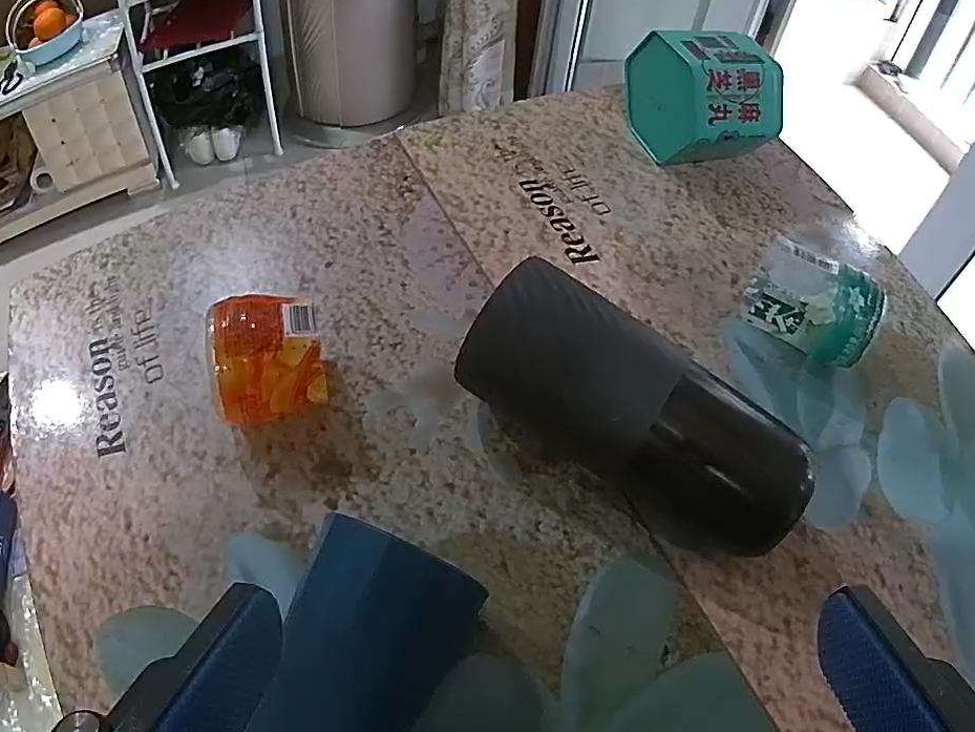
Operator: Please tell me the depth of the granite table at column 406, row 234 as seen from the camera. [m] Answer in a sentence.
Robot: The depth of the granite table at column 406, row 234 is 0.407 meters.
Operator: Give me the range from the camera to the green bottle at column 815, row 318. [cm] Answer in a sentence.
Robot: From the lens, the green bottle at column 815, row 318 is about 36.0 centimeters away.
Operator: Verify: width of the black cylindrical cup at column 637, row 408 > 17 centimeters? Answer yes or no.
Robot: No.
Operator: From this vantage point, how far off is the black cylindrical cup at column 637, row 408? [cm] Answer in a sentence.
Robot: Along the camera's viewing axis, the black cylindrical cup at column 637, row 408 is 28.2 centimeters out.
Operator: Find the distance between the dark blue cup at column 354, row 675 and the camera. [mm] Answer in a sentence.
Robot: The distance from the camera to the dark blue cup at column 354, row 675 is 213 millimeters.
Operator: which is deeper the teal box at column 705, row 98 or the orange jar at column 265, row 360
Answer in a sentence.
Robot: Comparing the teal box at column 705, row 98 with the orange jar at column 265, row 360, the object at greater depth is the teal box.
